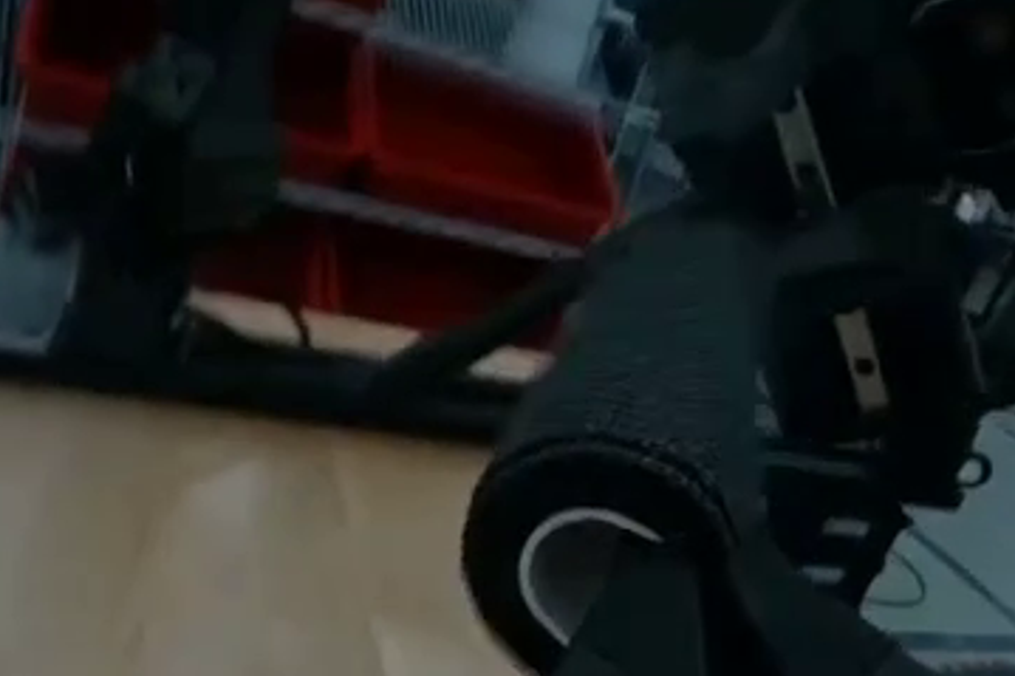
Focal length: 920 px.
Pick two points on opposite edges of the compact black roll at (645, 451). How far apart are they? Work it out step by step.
Physical span ≈ 3.2 cm
Endpoints: (529, 391), (760, 511)
Apparent span = √((760 − 529)² + (511 − 391)²) = 260 px
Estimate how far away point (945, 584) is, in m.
2.654
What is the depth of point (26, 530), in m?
0.373
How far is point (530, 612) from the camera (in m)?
0.107
